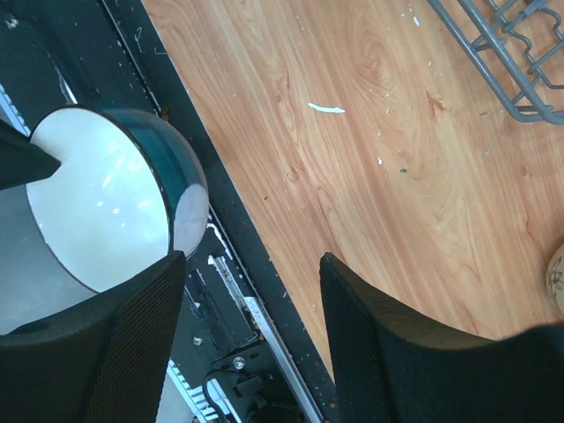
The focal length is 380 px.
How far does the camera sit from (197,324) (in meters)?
0.40

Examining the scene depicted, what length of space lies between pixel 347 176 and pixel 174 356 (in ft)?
0.88

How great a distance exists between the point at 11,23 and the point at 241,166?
0.24 m

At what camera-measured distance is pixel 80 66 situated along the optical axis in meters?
0.33

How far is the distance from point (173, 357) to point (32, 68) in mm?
319

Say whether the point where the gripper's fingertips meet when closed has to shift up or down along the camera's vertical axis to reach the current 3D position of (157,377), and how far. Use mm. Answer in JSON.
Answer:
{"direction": "down", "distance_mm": 30}

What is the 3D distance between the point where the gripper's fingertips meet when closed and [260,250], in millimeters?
244

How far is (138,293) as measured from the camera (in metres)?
0.10

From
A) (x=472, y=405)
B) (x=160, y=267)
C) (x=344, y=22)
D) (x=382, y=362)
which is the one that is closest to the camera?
(x=472, y=405)

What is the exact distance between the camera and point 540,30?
0.34 meters

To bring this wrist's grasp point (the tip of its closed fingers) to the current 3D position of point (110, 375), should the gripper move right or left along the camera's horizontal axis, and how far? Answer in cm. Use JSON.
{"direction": "left", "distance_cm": 2.3}

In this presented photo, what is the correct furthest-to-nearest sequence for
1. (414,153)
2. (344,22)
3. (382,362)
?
(414,153) > (344,22) > (382,362)

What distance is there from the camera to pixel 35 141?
0.696ft

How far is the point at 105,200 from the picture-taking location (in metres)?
0.25

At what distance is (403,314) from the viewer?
88 mm

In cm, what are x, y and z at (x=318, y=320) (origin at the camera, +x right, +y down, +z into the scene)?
(3.9, 11.7, 41.0)

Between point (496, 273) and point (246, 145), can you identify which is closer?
point (246, 145)

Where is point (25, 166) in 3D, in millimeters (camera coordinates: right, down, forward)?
(-147, -26, 210)

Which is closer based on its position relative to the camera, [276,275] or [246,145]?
[246,145]

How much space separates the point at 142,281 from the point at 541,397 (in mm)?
95

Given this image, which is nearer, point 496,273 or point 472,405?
point 472,405

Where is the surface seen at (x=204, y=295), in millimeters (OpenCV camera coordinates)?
(-83, 89, 398)

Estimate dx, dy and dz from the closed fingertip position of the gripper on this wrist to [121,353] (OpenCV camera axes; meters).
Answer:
(-0.023, 0.013, -0.066)

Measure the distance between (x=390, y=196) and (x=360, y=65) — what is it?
12.7 cm

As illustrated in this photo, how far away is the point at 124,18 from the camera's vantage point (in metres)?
0.33

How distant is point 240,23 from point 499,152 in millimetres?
270

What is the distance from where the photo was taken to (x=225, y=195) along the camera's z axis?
37.4 cm
